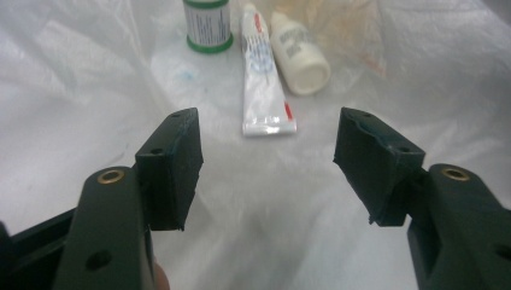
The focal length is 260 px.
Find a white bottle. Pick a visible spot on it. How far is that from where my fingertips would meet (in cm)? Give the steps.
Where the fingertips would meet: pixel (267, 133), depth: about 10.8 cm
White bottle: pixel (304, 67), depth: about 17.9 cm
Forward = object depth - fingertip depth = 17.9 - 10.8 = 7.1 cm
Right of the fingertips: about 2.8 cm
Down from the fingertips: about -4.9 cm
Distance = sqrt(forward^2 + right^2 + down^2) = sqrt(7.1^2 + 2.8^2 + (-4.9)^2) = 9.1 cm
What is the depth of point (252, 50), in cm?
19.7
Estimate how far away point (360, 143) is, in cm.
9.1
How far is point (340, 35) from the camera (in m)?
0.230
